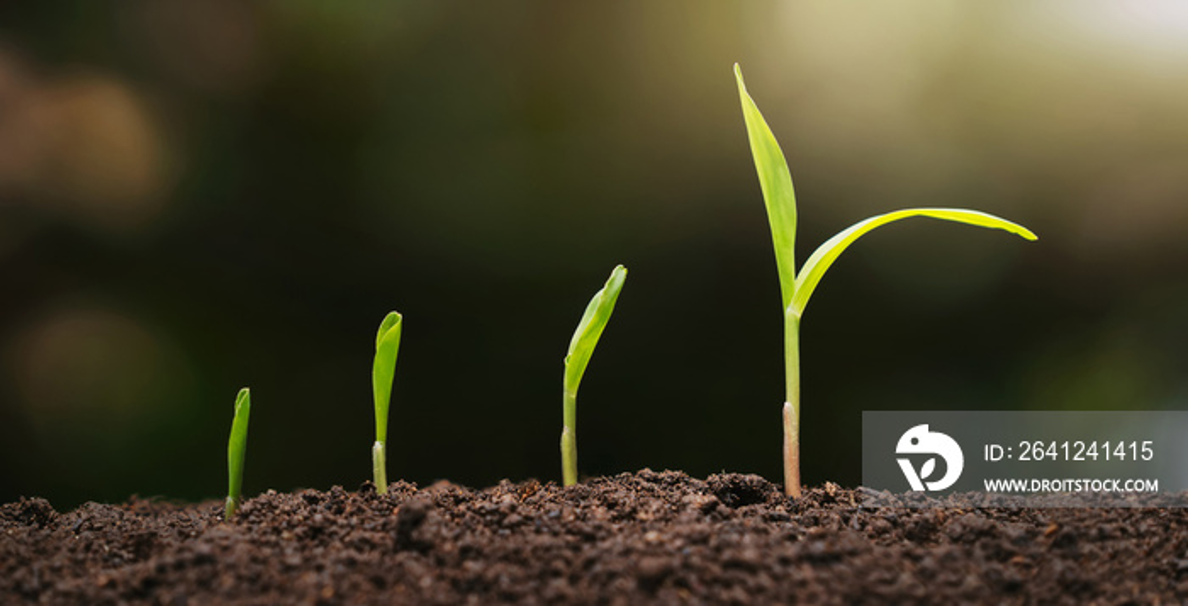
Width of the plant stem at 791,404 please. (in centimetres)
Close to 0.3 cm.
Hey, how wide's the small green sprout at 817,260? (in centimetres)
Close to 5.4 cm.
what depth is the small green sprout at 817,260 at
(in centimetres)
Looks like 20.3 cm.
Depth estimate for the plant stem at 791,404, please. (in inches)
It's about 8.2 in away.
